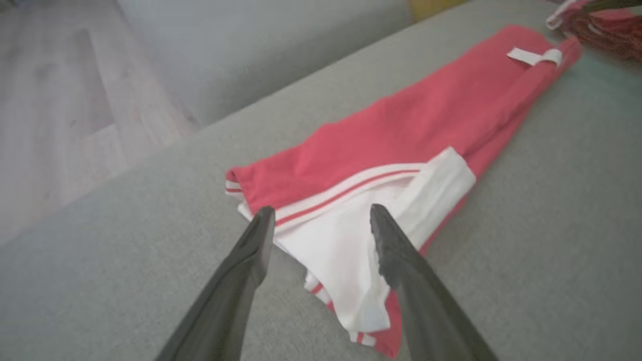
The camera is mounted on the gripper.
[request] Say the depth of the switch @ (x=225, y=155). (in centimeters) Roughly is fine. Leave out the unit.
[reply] no switch visible
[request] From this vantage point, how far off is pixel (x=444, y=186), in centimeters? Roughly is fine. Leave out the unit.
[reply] 15
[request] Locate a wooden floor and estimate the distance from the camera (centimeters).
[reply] (x=50, y=100), 102 centimetres
